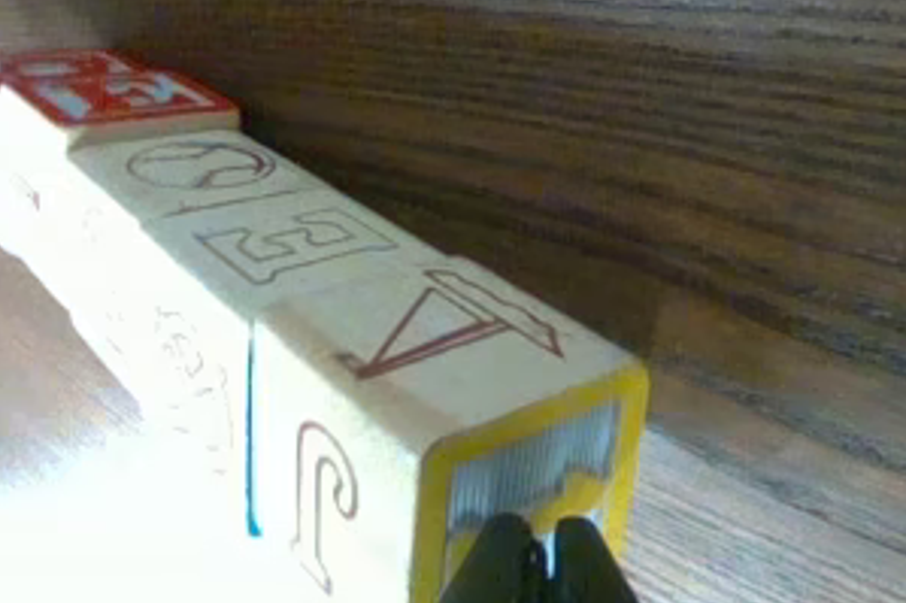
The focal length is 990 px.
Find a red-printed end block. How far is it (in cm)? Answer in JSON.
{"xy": [113, 98], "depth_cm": 16.4}
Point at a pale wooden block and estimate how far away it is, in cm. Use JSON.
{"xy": [453, 404], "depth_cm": 9.4}
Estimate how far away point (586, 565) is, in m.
0.080
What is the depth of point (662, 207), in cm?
11.1
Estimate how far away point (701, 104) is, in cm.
10.4
